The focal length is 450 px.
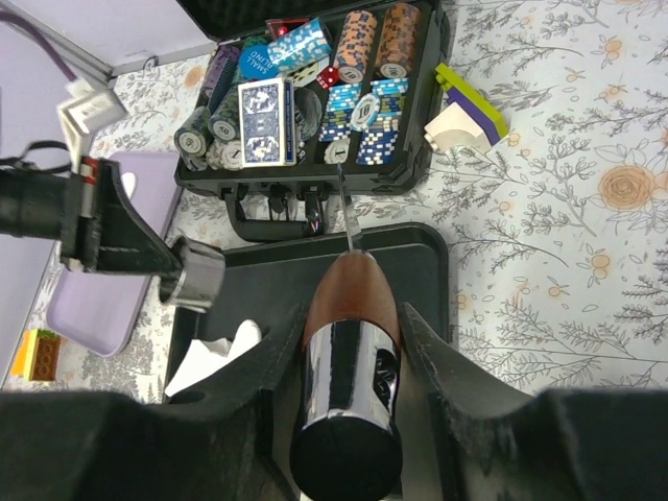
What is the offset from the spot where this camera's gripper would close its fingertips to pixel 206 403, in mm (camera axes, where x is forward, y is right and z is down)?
(-80, -26, 3)

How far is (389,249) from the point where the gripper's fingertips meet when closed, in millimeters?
309

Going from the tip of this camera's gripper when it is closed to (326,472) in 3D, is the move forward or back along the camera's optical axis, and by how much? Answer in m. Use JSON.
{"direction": "back", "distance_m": 0.063}

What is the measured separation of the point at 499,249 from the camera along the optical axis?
39.6 cm

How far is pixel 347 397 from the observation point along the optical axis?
0.290 ft

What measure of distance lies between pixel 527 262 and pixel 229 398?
1.171 feet

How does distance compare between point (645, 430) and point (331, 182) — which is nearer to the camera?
point (645, 430)

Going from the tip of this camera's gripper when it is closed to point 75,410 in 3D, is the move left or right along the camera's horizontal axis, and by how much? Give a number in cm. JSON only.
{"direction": "left", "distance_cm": 2.6}

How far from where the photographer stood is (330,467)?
0.09 metres

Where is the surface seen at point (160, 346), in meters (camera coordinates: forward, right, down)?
(0.594, -0.225, 0.124)

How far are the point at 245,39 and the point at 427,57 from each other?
0.27 metres

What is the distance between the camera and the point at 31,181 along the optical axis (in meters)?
0.38

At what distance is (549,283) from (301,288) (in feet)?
0.83

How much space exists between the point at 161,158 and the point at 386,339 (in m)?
0.69

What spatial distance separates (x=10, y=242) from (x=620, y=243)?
96.1 centimetres

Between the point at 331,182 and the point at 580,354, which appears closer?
the point at 580,354

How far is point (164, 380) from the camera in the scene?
1.763 ft

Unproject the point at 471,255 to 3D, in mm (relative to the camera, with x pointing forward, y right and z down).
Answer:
(408, 126, 4)

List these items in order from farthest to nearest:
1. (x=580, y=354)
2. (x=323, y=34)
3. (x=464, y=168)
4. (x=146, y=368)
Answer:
(x=146, y=368) > (x=323, y=34) > (x=464, y=168) > (x=580, y=354)

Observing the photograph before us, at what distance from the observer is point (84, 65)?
91.1cm

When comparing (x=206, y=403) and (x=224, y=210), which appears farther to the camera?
(x=224, y=210)

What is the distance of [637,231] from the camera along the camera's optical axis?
0.34 meters

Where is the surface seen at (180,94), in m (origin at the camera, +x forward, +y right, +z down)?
(0.749, -0.251, -0.255)

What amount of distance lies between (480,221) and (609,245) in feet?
0.35

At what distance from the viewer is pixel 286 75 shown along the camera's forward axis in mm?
532

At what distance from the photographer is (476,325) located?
1.269 feet

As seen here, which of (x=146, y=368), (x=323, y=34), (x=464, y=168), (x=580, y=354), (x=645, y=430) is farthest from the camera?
(x=146, y=368)
